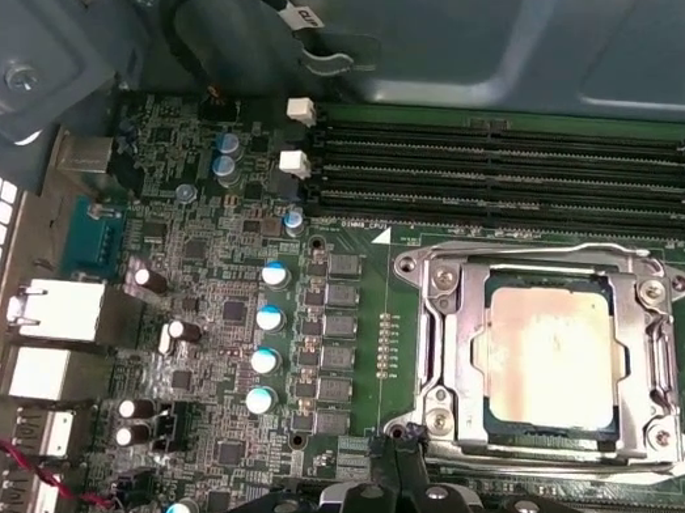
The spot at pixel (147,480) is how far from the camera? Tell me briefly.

Its depth is about 0.166 m.

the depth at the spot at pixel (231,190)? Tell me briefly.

Around 0.194 m.

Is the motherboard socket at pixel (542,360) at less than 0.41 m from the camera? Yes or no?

Yes.

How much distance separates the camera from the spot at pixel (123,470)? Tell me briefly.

Maybe 0.169 m.

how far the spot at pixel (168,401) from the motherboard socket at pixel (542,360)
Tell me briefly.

Around 0.121 m.

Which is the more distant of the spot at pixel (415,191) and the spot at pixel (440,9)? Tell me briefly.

The spot at pixel (415,191).

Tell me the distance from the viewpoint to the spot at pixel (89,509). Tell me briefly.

Roughly 0.164 m from the viewpoint.

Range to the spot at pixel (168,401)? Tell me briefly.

Around 0.170 m.

